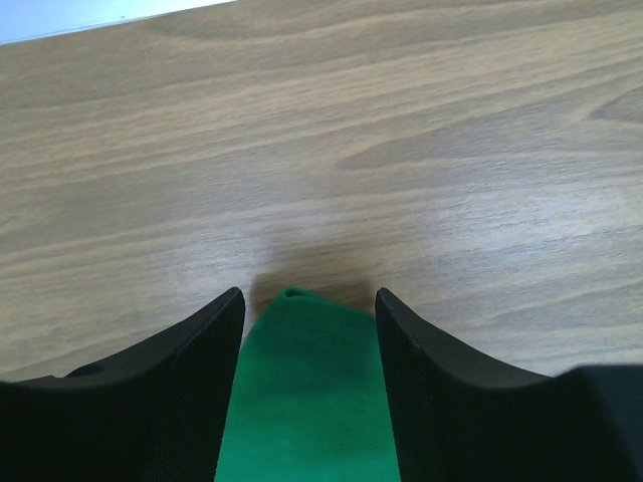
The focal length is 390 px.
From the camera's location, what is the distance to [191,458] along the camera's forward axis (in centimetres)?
9.2

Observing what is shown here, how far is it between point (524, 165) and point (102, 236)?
0.167 metres

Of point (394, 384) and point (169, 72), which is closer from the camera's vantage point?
point (394, 384)

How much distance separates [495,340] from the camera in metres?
0.151

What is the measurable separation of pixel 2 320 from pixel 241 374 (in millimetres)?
105

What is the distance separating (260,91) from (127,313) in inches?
4.09

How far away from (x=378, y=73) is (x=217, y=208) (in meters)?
0.080

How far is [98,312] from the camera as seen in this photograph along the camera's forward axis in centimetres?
16.1

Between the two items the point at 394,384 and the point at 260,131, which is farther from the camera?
the point at 260,131

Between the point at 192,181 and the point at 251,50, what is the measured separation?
0.055m

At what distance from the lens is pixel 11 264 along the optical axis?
0.531ft

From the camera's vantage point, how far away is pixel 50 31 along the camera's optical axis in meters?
0.152

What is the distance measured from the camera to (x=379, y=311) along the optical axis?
0.139 m

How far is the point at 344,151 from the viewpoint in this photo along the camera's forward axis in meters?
0.149

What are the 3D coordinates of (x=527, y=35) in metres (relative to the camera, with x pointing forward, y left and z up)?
(0.141, -0.074, 0.076)

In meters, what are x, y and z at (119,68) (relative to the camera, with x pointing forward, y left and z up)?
(0.152, 0.080, 0.069)

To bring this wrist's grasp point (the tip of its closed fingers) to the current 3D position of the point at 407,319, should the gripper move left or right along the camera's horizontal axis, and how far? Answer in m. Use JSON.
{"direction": "right", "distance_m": 0.029}

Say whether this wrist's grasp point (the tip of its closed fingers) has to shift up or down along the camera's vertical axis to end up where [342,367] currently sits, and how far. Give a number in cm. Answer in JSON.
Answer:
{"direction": "down", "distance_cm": 2.9}

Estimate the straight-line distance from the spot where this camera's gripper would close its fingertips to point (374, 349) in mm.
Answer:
34

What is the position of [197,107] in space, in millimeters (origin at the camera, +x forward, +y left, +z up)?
(152, 49, 53)

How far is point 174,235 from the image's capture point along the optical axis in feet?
0.512

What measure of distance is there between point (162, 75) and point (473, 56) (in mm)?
118

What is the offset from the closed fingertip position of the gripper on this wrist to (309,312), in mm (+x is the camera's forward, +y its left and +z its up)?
(1, -1, -7)

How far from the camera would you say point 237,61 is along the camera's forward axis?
149mm
